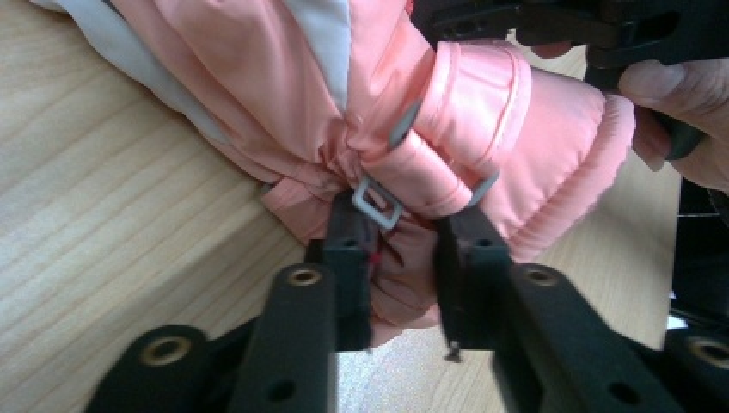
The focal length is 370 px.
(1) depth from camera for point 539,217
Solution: About 93 millimeters.
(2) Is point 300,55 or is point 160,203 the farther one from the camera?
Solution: Point 160,203.
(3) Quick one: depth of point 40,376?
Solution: About 76 millimeters.
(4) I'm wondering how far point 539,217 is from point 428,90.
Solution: About 42 millimeters.
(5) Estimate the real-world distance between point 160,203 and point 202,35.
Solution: About 46 millimeters.
